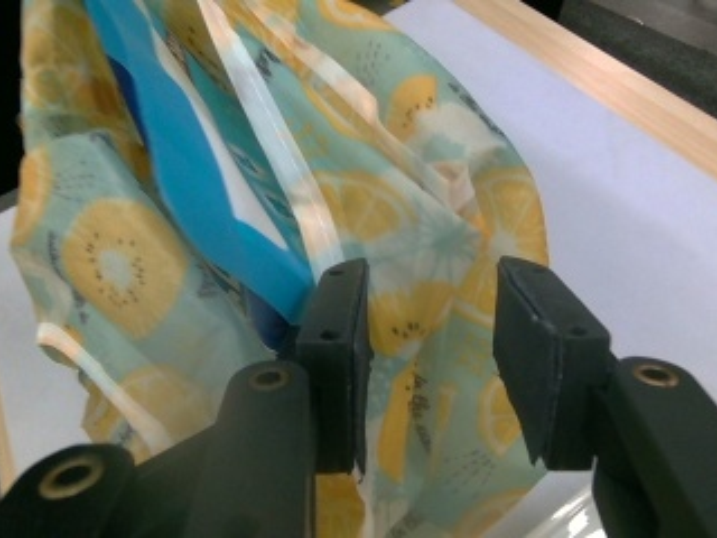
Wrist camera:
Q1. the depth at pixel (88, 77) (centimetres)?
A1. 20.0 cm

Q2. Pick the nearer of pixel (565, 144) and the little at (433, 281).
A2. The little at (433, 281)

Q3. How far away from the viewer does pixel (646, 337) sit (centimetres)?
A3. 28.7 cm

